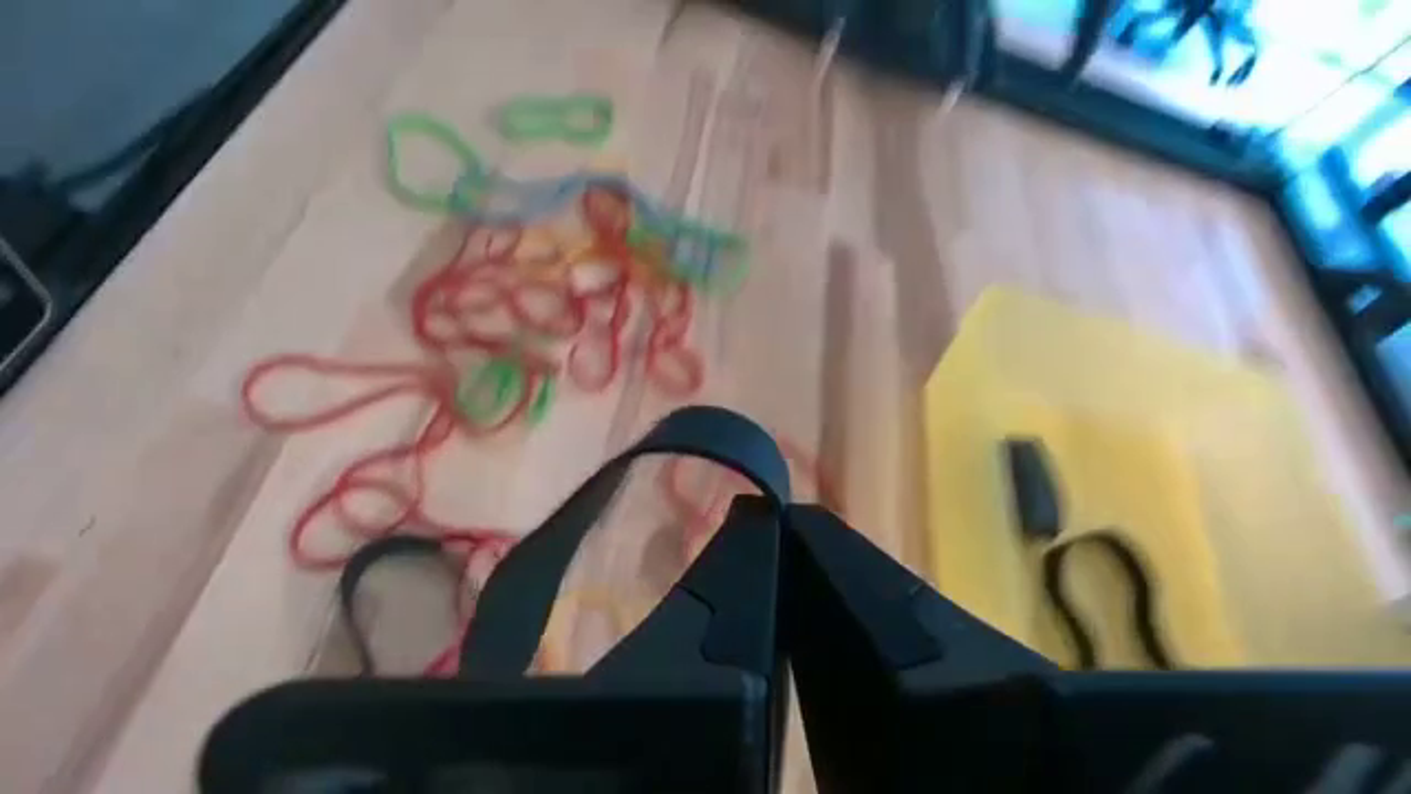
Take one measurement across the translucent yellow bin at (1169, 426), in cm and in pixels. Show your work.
Real size: about 15.0 cm
Edges: (1167, 340), (1167, 638)
Size in pixels = 638 - 340 = 298 px
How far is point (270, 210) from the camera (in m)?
0.330
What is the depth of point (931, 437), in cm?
36.9
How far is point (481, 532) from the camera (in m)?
0.277
